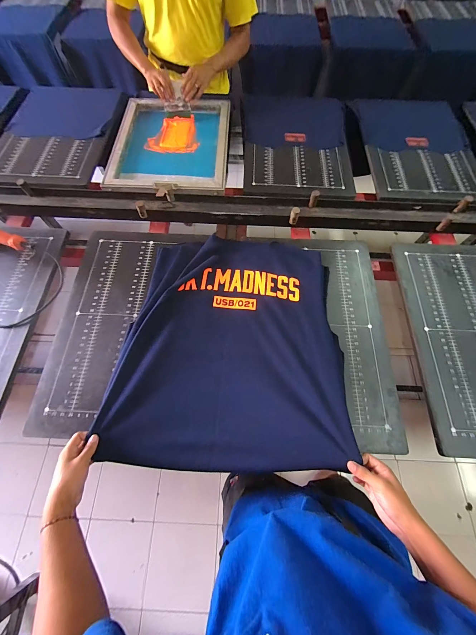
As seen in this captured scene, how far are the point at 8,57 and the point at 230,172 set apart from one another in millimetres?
1492

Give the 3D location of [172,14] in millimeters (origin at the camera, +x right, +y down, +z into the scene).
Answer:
(-249, -1153, 949)

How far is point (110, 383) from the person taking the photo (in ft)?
1.93

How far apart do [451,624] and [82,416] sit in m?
0.69

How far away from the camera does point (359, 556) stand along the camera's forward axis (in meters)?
0.33

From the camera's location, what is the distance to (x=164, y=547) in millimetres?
1232

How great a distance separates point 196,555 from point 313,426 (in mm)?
1216

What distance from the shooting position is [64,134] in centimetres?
126.8

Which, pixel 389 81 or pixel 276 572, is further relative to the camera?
pixel 389 81

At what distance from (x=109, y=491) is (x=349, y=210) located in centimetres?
172.7

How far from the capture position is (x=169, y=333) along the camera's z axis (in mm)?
655

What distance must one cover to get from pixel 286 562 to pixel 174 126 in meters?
1.36

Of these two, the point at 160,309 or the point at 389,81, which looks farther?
the point at 389,81

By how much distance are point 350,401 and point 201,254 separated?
577mm

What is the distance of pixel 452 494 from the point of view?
52.19 inches

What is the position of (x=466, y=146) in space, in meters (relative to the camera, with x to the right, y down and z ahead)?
(0.962, -0.719, 1.049)

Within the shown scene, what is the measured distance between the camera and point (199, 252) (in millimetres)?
767

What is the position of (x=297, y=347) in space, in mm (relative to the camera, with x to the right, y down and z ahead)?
(153, 76, 637)

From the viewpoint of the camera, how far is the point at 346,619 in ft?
0.77

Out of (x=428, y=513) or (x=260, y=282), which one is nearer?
(x=260, y=282)

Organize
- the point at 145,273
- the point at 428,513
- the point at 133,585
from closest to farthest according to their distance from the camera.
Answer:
1. the point at 145,273
2. the point at 133,585
3. the point at 428,513

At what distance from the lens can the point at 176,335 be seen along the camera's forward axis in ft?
2.15

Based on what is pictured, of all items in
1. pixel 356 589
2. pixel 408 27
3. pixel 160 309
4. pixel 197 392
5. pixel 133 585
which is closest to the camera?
pixel 356 589
